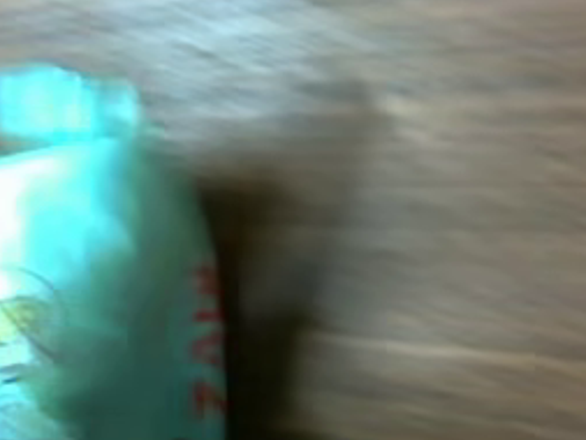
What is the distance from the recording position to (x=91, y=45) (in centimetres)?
11.5

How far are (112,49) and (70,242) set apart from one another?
39 mm

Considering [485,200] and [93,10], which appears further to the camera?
[93,10]

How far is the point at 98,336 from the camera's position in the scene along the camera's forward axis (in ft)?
0.28

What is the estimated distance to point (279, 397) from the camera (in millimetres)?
110

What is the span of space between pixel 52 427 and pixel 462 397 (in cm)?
5.1

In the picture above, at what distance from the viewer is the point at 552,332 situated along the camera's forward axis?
0.300ft

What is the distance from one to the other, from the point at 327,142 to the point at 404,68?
0.045 ft

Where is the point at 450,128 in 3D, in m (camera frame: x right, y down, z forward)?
(0.019, -0.011, 0.093)

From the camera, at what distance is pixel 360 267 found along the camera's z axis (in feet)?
0.33

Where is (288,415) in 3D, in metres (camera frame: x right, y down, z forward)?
(-0.001, 0.029, 0.110)

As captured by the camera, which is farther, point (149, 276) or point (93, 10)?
point (93, 10)

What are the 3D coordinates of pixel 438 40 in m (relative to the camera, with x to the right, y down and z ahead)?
(0.017, -0.021, 0.092)

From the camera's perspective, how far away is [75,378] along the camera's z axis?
84 mm

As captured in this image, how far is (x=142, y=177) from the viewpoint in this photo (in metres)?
0.09

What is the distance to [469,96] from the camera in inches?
3.61

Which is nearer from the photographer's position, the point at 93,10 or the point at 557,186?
the point at 557,186

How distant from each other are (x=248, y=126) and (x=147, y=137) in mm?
18

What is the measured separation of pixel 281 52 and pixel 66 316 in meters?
0.04

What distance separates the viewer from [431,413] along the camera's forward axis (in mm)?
100

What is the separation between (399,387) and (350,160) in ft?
0.10
